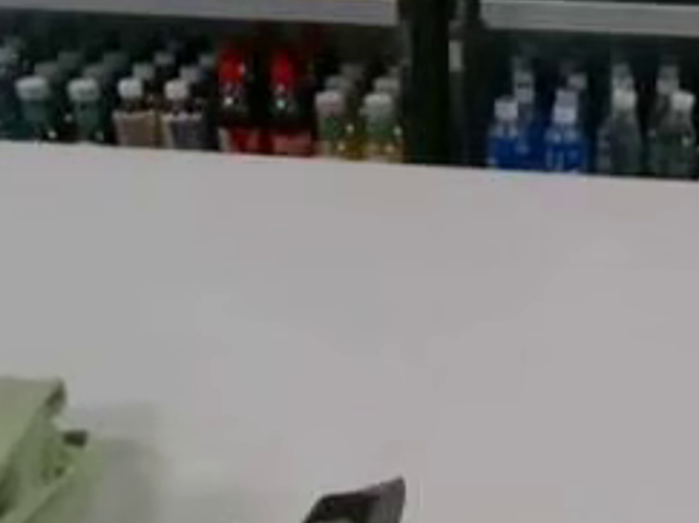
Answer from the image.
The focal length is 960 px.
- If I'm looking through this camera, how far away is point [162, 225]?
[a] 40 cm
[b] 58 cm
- [b] 58 cm
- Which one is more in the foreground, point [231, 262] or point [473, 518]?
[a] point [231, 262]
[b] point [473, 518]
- [b] point [473, 518]
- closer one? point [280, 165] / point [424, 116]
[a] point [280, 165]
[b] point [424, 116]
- [a] point [280, 165]
